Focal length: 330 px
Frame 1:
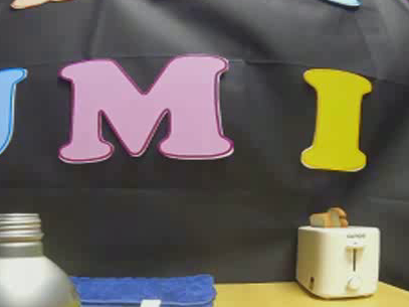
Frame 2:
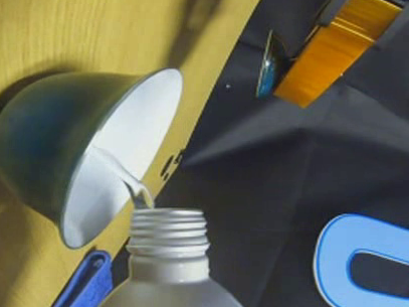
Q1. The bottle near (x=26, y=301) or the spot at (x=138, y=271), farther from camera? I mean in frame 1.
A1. spot at (x=138, y=271)

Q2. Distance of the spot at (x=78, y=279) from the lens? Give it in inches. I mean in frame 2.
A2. 12.5

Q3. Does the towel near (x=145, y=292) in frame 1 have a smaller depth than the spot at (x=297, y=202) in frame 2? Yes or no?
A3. yes

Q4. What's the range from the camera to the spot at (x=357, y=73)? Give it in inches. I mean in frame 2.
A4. 26.2

